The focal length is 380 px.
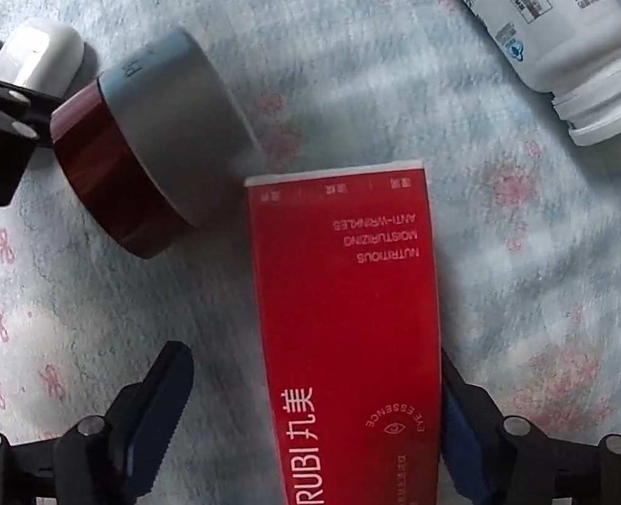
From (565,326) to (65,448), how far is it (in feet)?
0.523

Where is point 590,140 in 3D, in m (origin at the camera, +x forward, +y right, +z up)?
(0.097, 0.094, 0.037)

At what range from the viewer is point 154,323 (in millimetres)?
124

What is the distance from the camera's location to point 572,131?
0.103 m

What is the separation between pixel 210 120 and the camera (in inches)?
3.09

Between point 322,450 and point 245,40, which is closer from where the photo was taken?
point 322,450

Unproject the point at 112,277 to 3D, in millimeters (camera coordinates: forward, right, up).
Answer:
(123, -71, -9)

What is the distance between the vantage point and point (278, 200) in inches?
3.31

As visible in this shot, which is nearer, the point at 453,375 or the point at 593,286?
the point at 453,375

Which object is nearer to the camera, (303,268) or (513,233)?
(303,268)

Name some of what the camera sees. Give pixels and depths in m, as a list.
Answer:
- red box [350, 343]: 0.084 m

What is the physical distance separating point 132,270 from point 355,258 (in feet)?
0.271

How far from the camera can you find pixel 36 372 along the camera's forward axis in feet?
0.414

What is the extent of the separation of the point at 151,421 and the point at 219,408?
0.046 meters

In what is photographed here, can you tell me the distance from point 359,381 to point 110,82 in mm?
92

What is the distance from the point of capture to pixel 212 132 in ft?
0.262

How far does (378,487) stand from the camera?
0.085 metres

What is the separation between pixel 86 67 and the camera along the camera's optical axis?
0.117m
